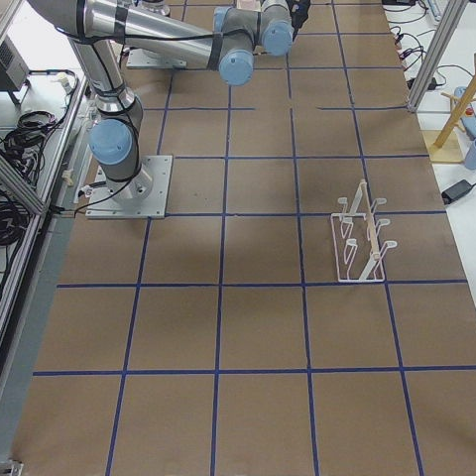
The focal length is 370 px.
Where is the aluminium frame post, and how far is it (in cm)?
(450, 19), 110.3 cm
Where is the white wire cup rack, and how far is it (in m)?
(359, 251), 1.111 m
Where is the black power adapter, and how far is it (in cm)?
(464, 186), 129.8 cm
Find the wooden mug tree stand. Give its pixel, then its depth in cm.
(445, 148), 139.4 cm
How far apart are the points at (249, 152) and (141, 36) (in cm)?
60.5
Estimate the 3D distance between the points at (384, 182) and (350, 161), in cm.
14.1
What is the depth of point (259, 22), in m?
0.873
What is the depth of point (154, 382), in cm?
93.4
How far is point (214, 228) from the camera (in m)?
1.151
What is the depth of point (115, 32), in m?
0.742
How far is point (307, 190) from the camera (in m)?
1.224
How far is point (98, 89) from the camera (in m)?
1.016
